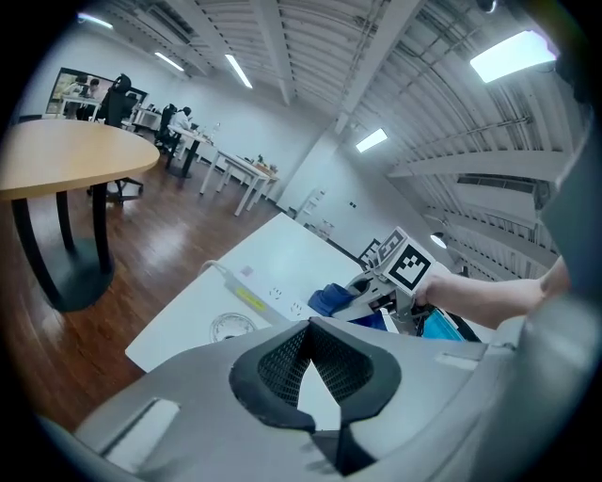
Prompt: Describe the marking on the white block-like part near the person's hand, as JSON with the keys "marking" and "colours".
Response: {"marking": "square fiducial marker", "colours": ["black", "white"]}

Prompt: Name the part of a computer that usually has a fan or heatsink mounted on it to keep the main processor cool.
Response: The CPU

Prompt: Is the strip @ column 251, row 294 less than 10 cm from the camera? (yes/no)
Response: no

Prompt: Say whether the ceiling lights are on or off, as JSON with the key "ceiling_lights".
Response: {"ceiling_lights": "on"}

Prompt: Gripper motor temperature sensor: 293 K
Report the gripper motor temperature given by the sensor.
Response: 293 K

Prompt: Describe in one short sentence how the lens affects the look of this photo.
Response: The wide fisheye lens bends straight lines and leaves dark, rounded corners.

